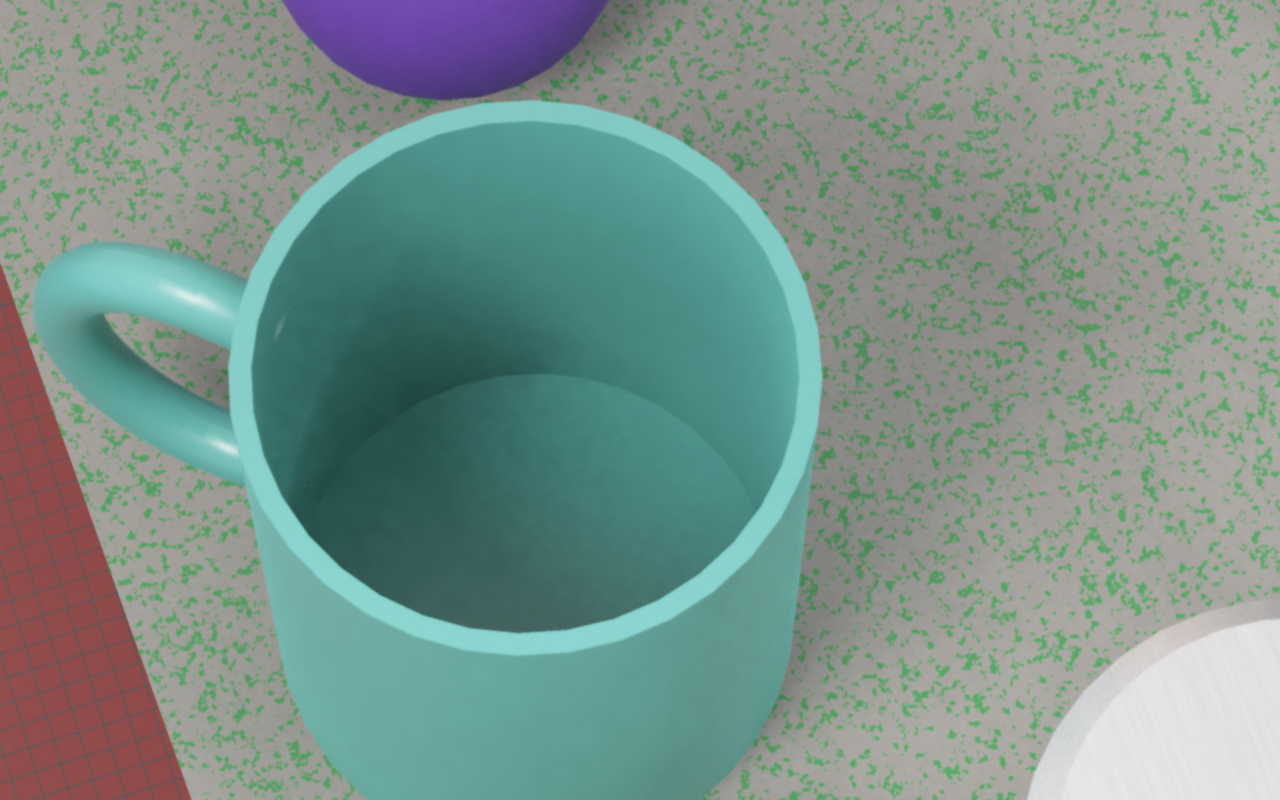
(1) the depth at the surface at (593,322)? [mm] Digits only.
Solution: 723
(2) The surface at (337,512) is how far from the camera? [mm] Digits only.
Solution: 739
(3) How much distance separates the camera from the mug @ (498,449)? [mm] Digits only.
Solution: 742
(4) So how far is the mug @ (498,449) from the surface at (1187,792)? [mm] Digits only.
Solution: 163
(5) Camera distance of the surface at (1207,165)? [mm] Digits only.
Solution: 764
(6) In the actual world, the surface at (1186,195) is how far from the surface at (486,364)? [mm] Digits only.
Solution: 115
